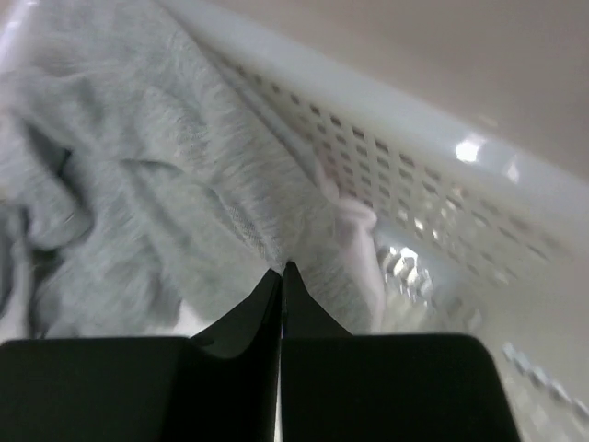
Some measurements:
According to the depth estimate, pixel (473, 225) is 13.4 cm from the camera.
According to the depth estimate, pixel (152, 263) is 21.5 cm from the camera.
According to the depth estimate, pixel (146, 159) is 18.4 cm from the camera.
